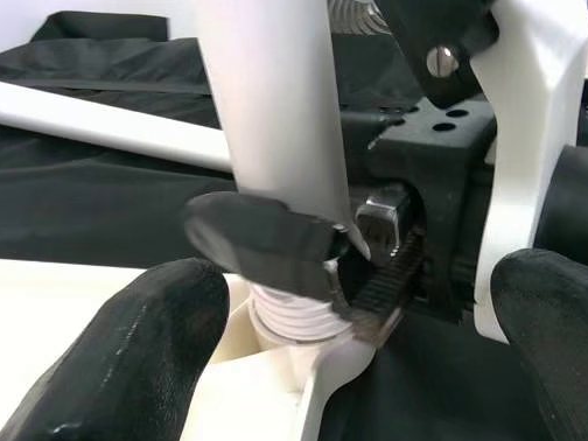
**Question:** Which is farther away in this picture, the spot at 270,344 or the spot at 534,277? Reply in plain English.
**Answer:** The spot at 270,344, I'd say.

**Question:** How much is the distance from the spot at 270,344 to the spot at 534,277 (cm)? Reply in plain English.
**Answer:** Estimated: 10.7 cm.

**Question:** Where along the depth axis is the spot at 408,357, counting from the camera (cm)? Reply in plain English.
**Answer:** Roughly 19.4 cm from the viewpoint.

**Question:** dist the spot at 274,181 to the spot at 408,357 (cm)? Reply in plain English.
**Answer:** Best guess: 10.8 cm.

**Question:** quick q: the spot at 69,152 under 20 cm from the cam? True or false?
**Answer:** False.

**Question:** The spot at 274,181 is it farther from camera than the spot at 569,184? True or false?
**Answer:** True.

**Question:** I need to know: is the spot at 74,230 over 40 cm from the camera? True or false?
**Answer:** False.

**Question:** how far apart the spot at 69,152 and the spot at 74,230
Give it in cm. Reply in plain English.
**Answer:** Straight line: 8.5 cm.

